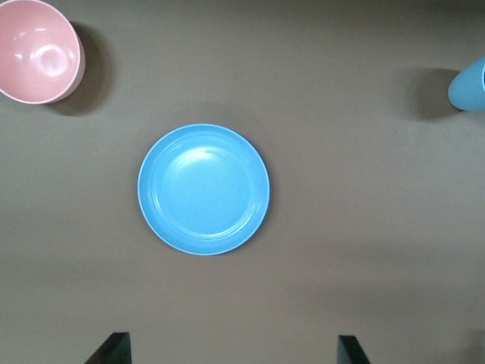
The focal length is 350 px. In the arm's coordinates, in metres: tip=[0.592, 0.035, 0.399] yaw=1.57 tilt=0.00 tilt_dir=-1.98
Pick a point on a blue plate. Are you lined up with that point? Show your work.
Blue plate: at (204, 188)
Where the gripper would land: (251, 225)
Gap right in the image ≈ -0.073 m
Gap up in the image ≈ 0.057 m
Image right, in the arm's axes = (cos(yaw), sin(yaw)) = (cos(1.57), sin(1.57)) = (0.001, 1.000)
Image up, in the arm's axes = (-sin(yaw), cos(yaw)) = (-1.000, 0.001)
Move = gap right × image right + gap up × image up = -0.073 × (0.001, 1.000) + 0.057 × (-1.000, 0.001) = (-0.057, -0.073) m
Target = tip + move = (0.592, 0.035) + (-0.057, -0.073) = (0.535, -0.038) m
Distance to move = √((-0.057)² + (-0.073)²) = 0.093 m
Lined up (within 0.02 m)? 0.093 ≥ 0.02, so no
